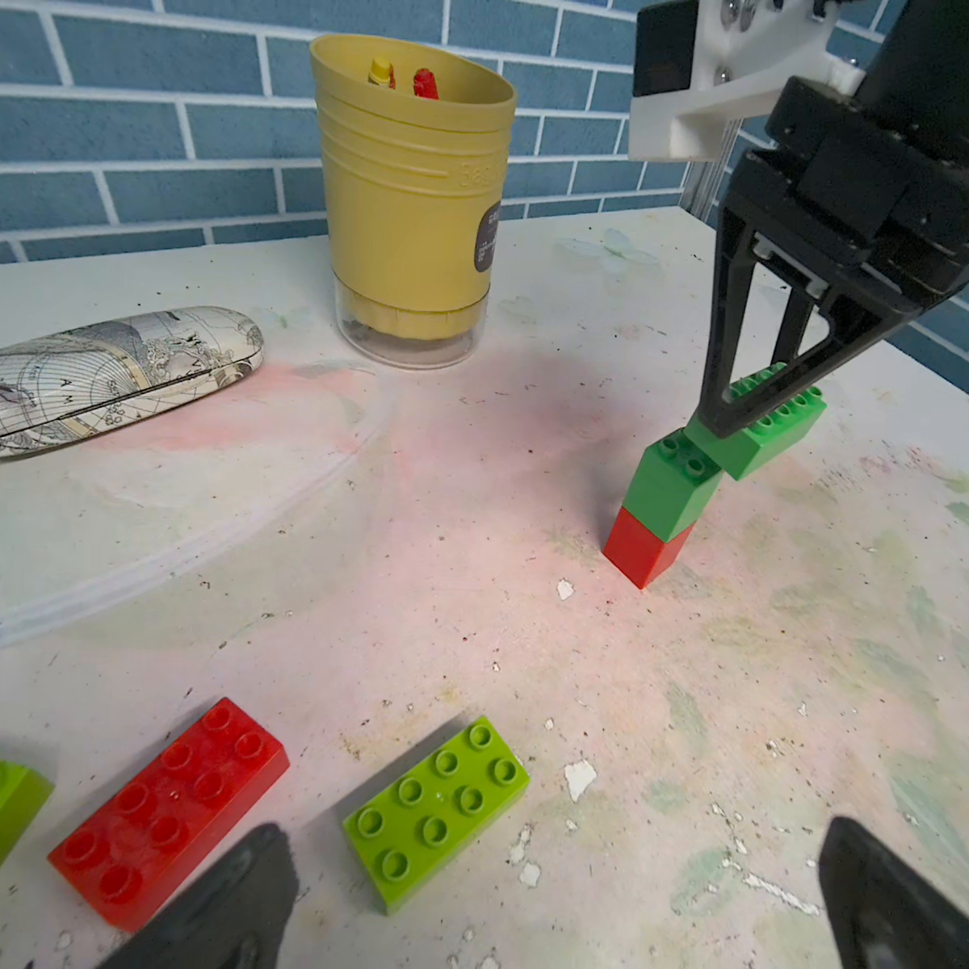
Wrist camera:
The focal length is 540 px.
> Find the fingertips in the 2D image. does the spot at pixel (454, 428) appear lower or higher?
The spot at pixel (454, 428) is higher in the 2D image.
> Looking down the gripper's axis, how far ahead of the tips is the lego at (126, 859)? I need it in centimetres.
4.9 cm in the pointing direction.
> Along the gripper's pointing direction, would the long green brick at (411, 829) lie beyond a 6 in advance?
No.
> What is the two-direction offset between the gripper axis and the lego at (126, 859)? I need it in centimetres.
In gripper coordinates, pointing the fingers straight at the lego at (126, 859) calls for a shift of 14.0 cm left and 8.5 cm down.
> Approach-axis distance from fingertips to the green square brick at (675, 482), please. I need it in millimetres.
The green square brick at (675, 482) is 177 mm ahead.
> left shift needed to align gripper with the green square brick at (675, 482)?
No.
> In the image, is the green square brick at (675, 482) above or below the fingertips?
In the image, the green square brick at (675, 482) is above the fingertips.
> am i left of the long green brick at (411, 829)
No.
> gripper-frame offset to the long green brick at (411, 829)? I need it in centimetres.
In the end effector's frame, the offset from the fingertips to the long green brick at (411, 829) is 5.2 cm left, 9.5 cm down and 6.6 cm forward.
